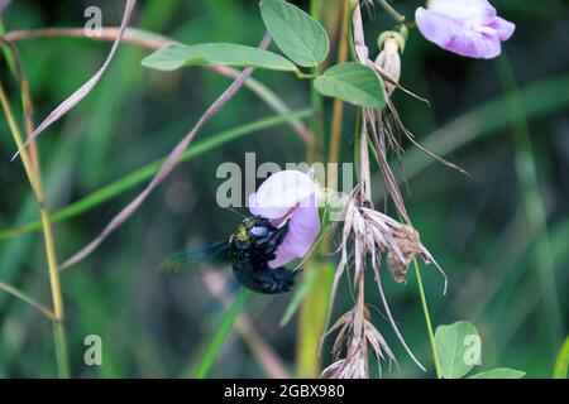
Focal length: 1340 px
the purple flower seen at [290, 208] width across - 2.3 cm
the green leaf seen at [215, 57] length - 3.8 cm
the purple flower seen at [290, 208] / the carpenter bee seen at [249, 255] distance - 5.6 cm
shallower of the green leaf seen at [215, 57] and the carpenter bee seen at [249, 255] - The green leaf
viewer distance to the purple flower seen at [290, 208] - 36.4 cm
